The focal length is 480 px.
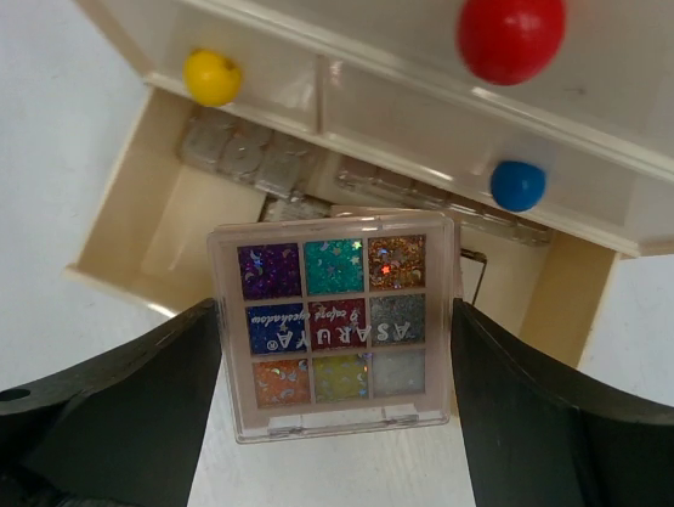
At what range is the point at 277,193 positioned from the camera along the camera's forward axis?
0.257 metres

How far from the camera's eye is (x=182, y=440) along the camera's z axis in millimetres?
114

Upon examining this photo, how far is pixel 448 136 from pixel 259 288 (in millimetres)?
79

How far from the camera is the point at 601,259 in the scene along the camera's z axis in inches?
8.65

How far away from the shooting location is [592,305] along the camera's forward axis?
0.215 meters

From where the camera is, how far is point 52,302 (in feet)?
0.884

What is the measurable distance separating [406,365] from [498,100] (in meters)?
0.080

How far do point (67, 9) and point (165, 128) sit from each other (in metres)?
0.122

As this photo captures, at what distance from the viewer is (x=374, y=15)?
0.105m

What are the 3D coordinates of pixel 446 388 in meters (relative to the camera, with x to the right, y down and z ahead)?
(0.034, 0.042, 0.147)

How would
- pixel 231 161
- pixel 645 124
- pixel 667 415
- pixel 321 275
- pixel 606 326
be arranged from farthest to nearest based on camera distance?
1. pixel 606 326
2. pixel 231 161
3. pixel 321 275
4. pixel 645 124
5. pixel 667 415

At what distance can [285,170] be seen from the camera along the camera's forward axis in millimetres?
256

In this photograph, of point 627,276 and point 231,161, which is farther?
point 627,276

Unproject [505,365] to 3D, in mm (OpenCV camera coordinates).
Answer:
(34, 23, 94)

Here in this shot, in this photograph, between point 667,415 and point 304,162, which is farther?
point 304,162

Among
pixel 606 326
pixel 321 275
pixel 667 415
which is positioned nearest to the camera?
pixel 667 415

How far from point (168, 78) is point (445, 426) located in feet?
0.754

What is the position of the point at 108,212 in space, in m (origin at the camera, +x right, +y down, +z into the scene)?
(-0.099, -0.018, 0.209)

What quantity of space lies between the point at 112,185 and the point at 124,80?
10.8cm

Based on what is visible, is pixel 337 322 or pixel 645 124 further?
pixel 337 322

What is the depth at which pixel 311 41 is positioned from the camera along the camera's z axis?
0.122 metres

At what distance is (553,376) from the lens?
0.285ft

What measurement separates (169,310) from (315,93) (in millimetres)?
106
